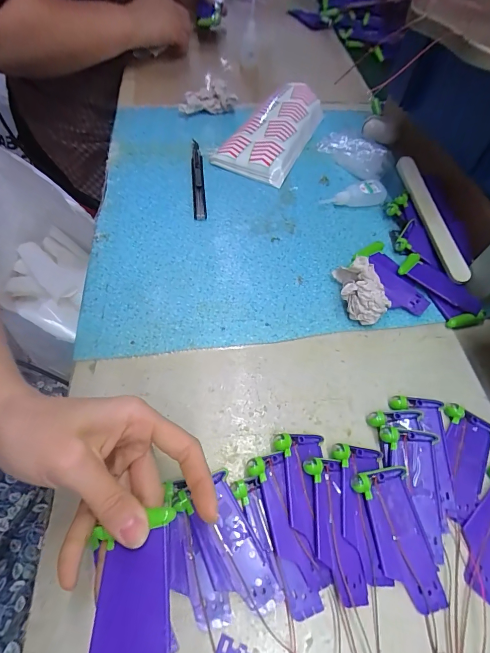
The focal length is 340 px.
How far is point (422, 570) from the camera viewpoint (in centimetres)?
23.3

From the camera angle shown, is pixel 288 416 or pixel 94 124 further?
pixel 94 124

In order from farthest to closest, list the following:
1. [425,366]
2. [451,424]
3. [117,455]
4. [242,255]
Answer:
[242,255] → [425,366] → [451,424] → [117,455]

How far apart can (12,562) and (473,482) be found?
422 mm

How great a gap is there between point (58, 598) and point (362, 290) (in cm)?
33.3

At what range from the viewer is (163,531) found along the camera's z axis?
18.5 centimetres

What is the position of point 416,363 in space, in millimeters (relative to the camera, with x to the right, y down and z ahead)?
(166, 36, 325)

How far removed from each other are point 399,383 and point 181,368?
20.2cm

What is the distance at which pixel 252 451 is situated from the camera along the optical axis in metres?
0.28

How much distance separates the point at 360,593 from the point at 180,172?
18.37 inches

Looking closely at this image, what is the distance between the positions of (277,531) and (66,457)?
15.6 centimetres

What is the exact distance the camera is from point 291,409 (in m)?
0.29

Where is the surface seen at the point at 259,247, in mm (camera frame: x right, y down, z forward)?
(17, -91, 386)

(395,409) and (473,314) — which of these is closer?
(395,409)

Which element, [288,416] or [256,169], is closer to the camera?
[288,416]

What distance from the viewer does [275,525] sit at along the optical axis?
0.790 ft

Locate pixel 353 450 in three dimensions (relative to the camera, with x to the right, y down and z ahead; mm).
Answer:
(88, 99, 270)

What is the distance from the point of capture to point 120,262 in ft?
1.18

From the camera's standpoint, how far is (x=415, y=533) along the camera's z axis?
244 mm

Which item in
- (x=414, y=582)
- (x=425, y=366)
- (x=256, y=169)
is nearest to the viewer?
(x=414, y=582)

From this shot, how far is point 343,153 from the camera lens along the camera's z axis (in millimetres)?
478

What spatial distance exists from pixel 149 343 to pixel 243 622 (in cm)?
22.0

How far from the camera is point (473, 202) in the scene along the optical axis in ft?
1.28
